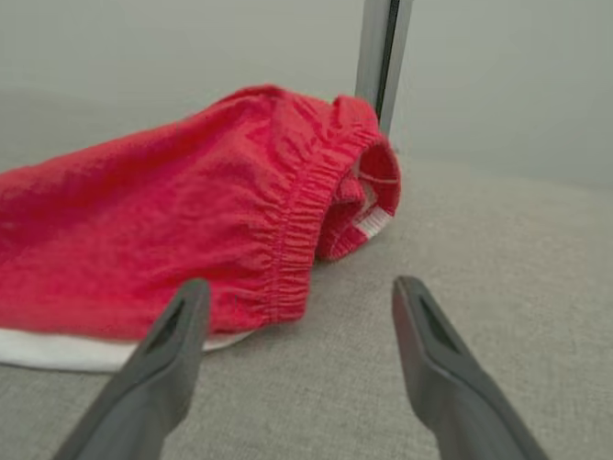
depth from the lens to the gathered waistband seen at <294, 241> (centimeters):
19
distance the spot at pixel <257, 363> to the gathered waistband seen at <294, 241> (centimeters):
6
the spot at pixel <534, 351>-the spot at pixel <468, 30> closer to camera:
spot at pixel <534, 351>
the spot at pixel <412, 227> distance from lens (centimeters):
30
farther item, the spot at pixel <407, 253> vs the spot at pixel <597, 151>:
spot at pixel <597, 151>
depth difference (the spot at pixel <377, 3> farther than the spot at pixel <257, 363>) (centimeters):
46
